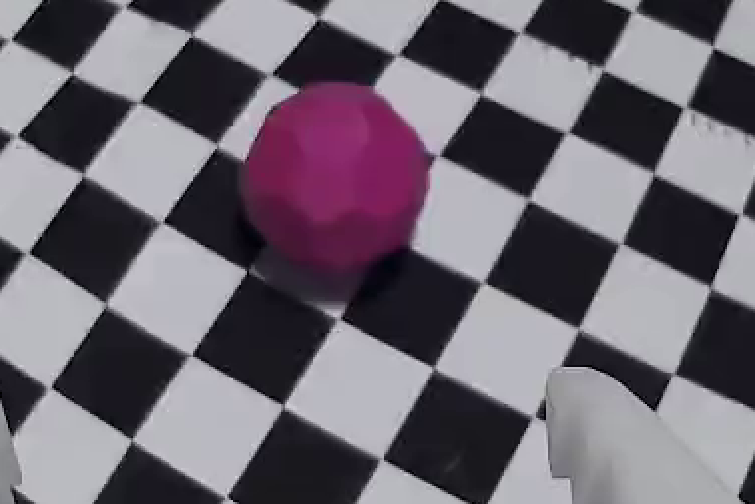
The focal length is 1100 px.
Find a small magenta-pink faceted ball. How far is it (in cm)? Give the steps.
Pixel: (339, 166)
Endpoints: (304, 266), (369, 88)
Size in pixels = √((369 − 304)² + (266 − 88)²) = 189 px
Actual size ≈ 3.3 cm
Distance from the camera = focal length × actual size ÷ size in pixels = 1100 × 3.3 ÷ 189 = 19.2 cm
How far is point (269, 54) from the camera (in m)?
0.231
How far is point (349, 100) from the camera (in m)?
0.188
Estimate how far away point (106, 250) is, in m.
0.204
